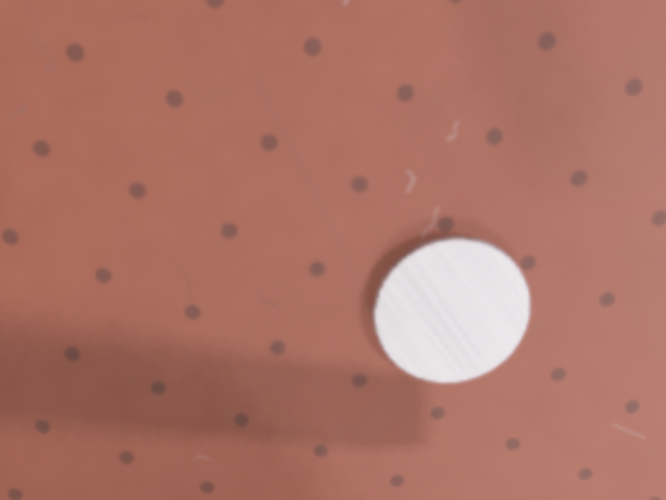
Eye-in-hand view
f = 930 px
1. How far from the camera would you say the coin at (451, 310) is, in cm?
Relative to the camera, the coin at (451, 310) sits at a depth of 14.3 cm.
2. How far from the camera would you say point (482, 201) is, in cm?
Relative to the camera, point (482, 201) sits at a depth of 14.0 cm.
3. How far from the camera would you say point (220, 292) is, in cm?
Relative to the camera, point (220, 292) sits at a depth of 14.3 cm.
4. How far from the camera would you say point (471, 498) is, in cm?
Relative to the camera, point (471, 498) sits at a depth of 15.8 cm.
